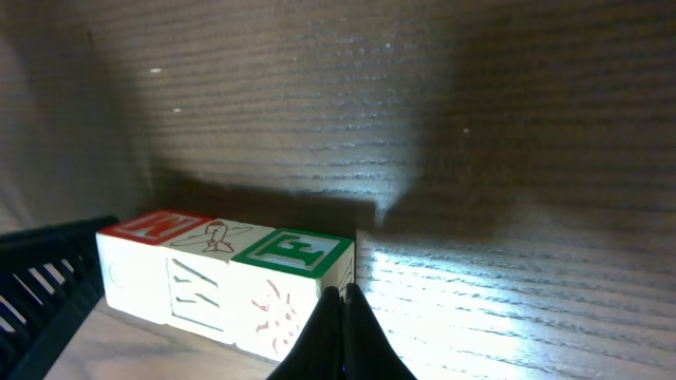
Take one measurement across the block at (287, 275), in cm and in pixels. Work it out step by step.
Real size ≈ 4.0 cm
Edges: (237, 331), (325, 235)
Size in the image = √((325 - 237)² + (331 - 235)²) = 130 px
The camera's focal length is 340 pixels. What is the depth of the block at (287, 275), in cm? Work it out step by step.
Depth = focal length × real size / size in the image = 340 × 4.0 / 130 = 10.5 cm
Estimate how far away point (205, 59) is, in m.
0.123
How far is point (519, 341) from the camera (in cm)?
10.3
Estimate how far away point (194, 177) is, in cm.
13.7
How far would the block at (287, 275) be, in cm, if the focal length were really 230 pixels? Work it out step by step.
Depth = focal length × real size / size in the image = 230 × 4.0 / 130 = 7.1 cm
